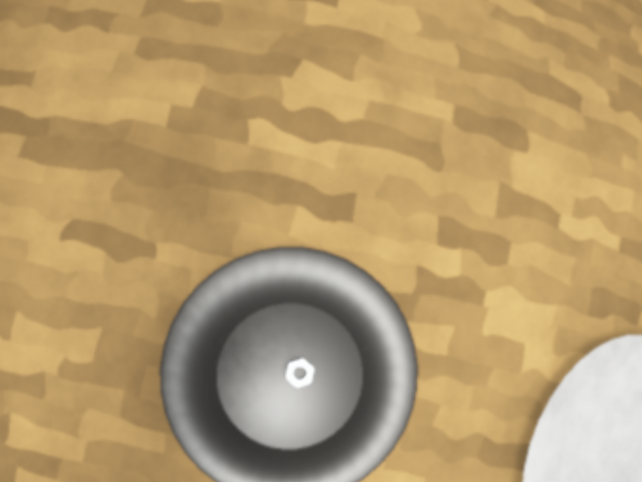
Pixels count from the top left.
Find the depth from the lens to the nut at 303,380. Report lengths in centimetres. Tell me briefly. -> About 40.6 centimeters from the camera.
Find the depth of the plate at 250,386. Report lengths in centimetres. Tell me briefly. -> About 40.9 centimeters from the camera.
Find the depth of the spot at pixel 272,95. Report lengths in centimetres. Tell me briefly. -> About 45.0 centimeters from the camera.
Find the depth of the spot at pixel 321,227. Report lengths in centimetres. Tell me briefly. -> About 44.0 centimeters from the camera.
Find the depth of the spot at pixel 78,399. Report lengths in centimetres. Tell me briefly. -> About 38.9 centimeters from the camera.
